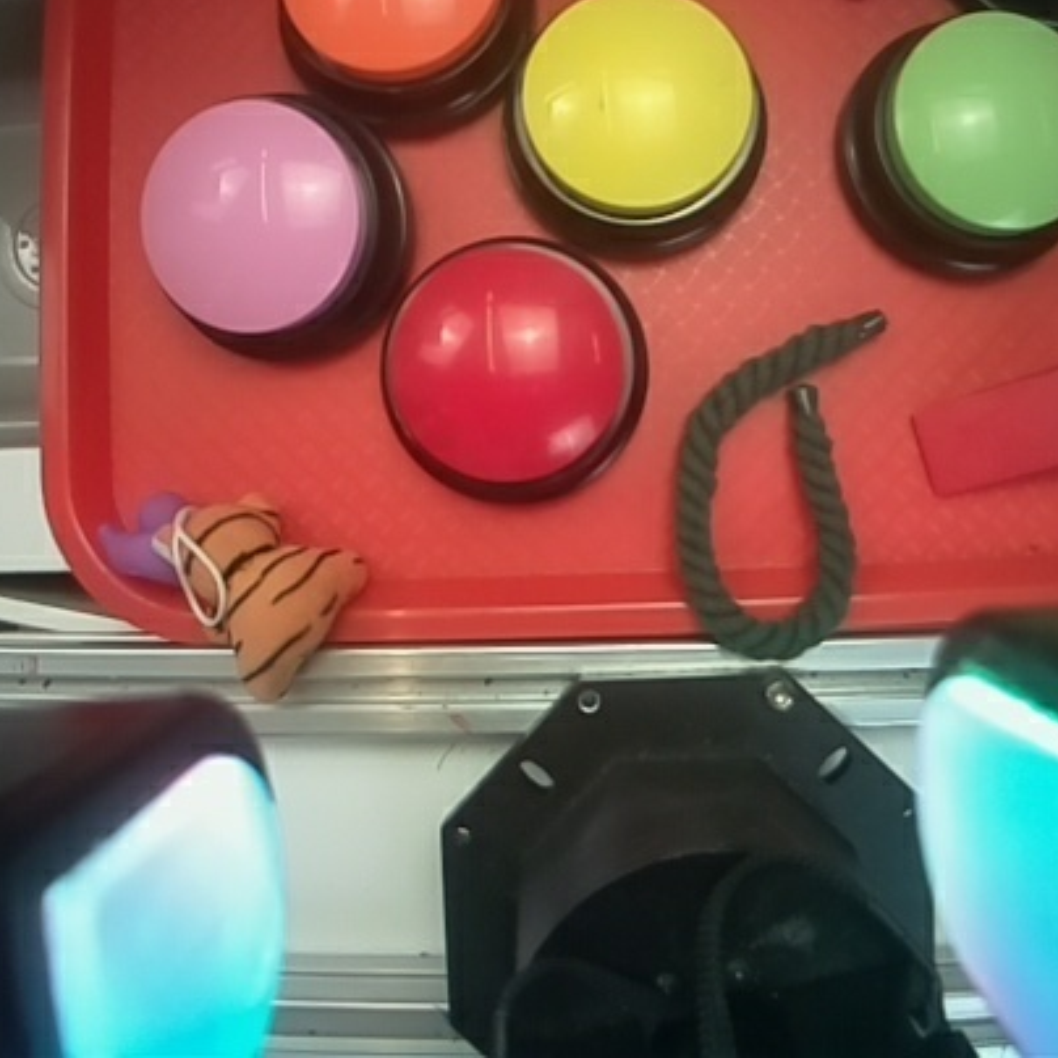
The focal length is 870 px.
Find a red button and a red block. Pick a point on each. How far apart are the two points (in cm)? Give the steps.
Red button: at (511, 360), depth ≈ 26.2 cm
Red block: at (1020, 428), depth ≈ 28.5 cm
Offset in the image plane ≈ 16.8 cm
Depth offset = 28.5 − 26.2 = 2.3 cm
Distance = √(offset in the image plane² + depth offset²) = √(16.8² + 2.3²) = 17.0 cm
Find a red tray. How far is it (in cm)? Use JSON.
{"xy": [103, 509], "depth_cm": 29.1}
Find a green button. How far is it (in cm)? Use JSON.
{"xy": [991, 129], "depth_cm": 26.2}
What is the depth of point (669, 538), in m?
0.29
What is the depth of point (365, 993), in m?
0.29
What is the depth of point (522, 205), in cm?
29.5
